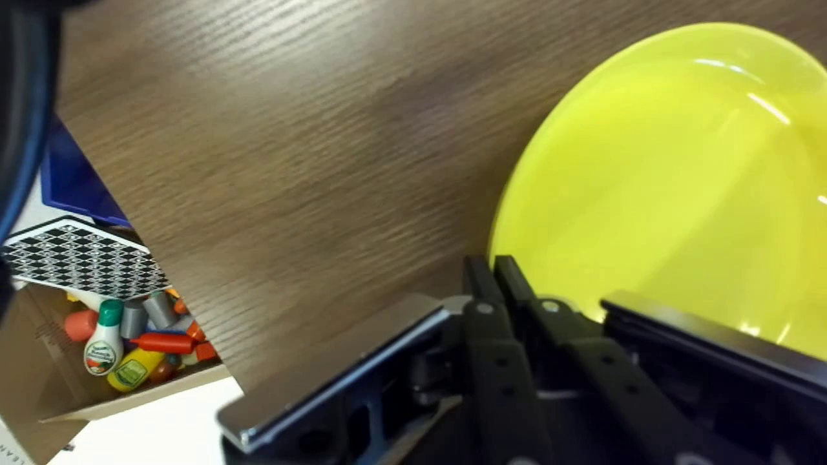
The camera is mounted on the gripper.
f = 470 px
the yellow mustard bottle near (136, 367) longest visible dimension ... 0.097 m
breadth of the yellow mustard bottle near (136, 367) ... 0.056 m
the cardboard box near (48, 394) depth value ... 0.782 m
